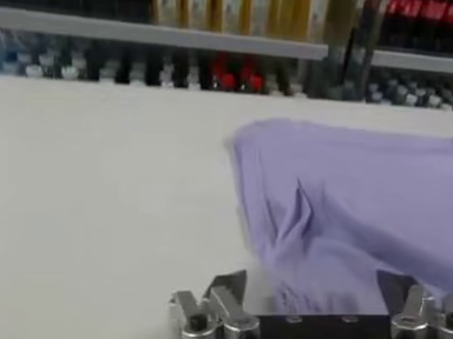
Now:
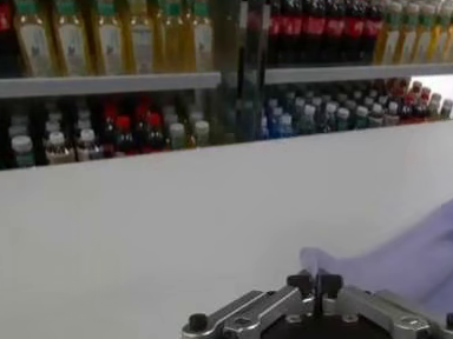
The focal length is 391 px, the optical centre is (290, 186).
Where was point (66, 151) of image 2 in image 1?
hidden
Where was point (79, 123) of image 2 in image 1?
[189, 76]
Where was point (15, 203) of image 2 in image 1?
[134, 111]
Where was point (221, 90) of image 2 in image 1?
[325, 64]
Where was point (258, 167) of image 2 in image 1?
[360, 124]
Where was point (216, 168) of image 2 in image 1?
[318, 118]
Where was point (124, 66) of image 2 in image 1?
[239, 26]
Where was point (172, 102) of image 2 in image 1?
[275, 72]
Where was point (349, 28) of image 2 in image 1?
out of view
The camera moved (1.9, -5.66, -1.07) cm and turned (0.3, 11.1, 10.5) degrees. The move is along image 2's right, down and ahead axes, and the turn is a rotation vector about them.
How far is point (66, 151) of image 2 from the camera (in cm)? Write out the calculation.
Match in image 1: hidden, so can't triangulate
Depth ≈ 93.8 cm
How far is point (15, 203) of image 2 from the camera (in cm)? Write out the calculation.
Match in image 1: (134, 111)
Lens distortion: small
Without the rotation = (134, 111) rotated by (-0.3, -11.1, -10.5) degrees = (25, 145)
Shift in y = 145 - 203 = -58 px
Pixels from centre = 145 - 186 = -41 px
Depth = (focal length · move down - pixels from centre · move ahead) / shift = (391 · (-5.66) - (-41) · (-1.07)) / (-58) = (-2213.06 - 43.87) / (-58) = -2256.93 / (-58) = 38.9 cm
